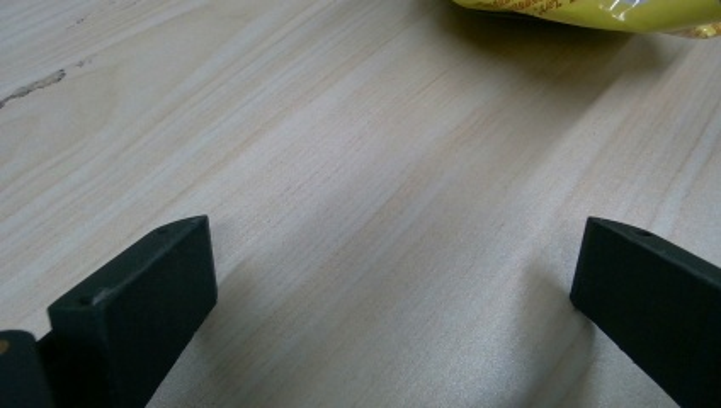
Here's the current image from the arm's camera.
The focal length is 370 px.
range to the point at 213,277 (cm): 8
depth of the point at 58,147 (cm): 12
distance from camera to the point at 483,208 (cm): 11
